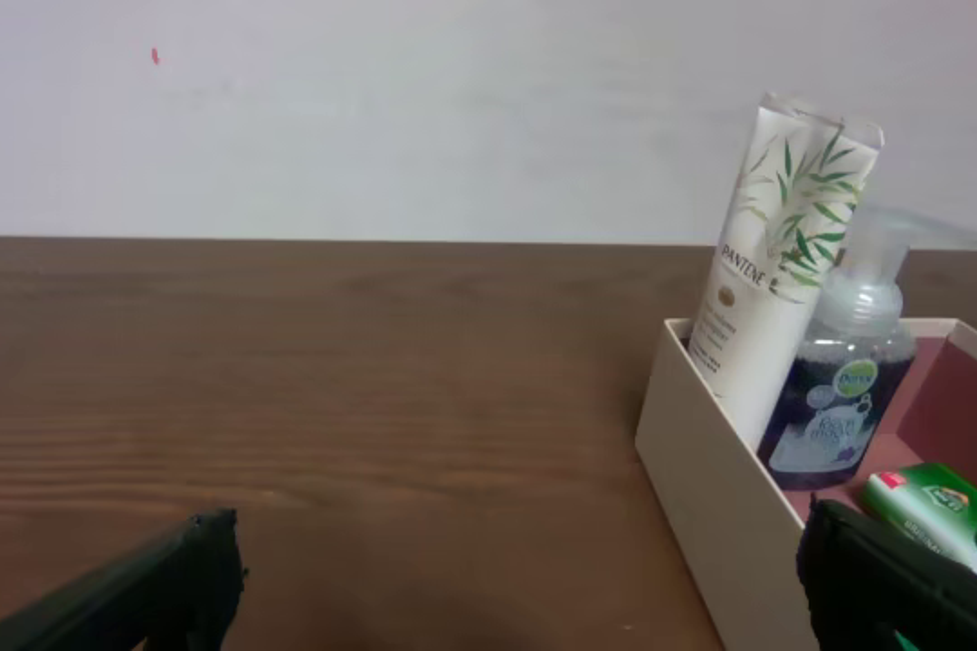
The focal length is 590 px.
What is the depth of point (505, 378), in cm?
42.2
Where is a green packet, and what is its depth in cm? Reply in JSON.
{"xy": [921, 498], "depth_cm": 30.6}
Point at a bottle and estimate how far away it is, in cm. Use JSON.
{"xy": [813, 152], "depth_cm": 23.0}
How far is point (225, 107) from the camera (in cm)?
52.3
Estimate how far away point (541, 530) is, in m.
0.308
